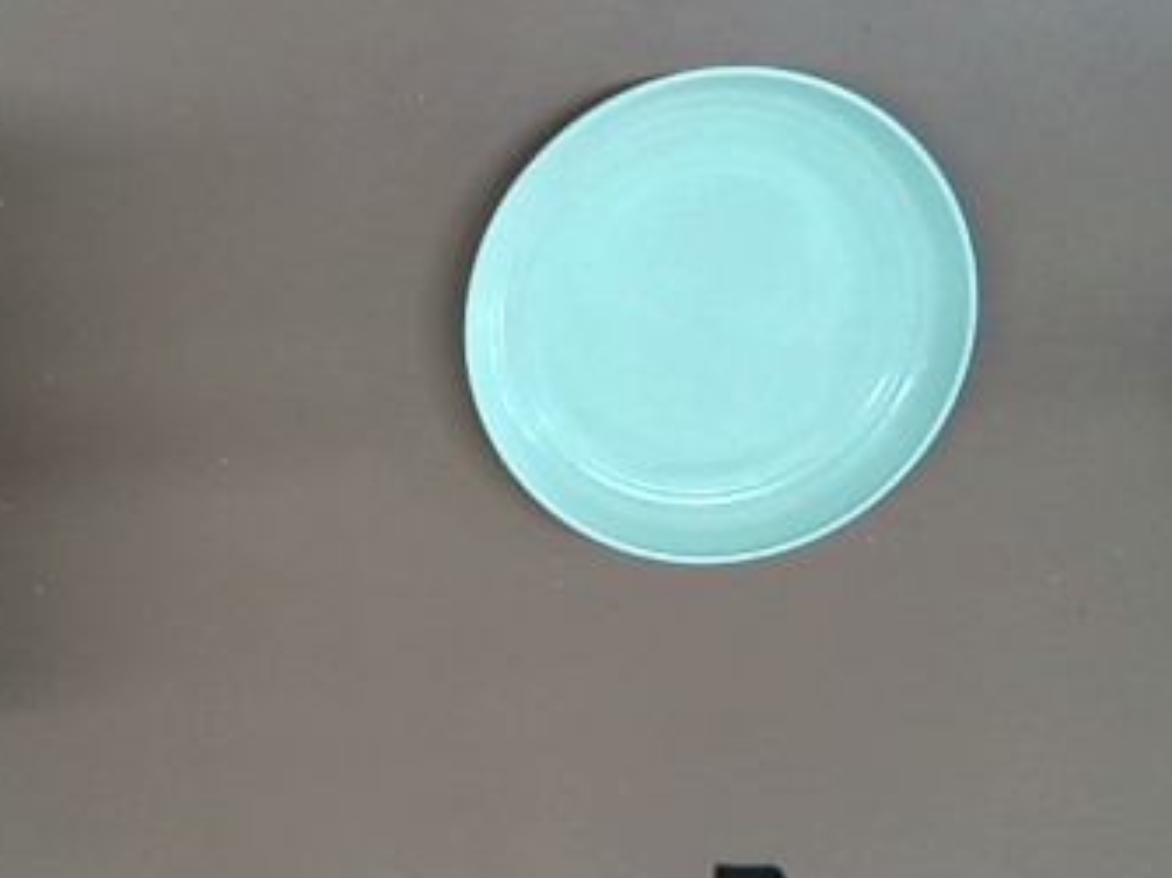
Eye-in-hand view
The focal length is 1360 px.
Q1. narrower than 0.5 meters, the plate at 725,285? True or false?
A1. true

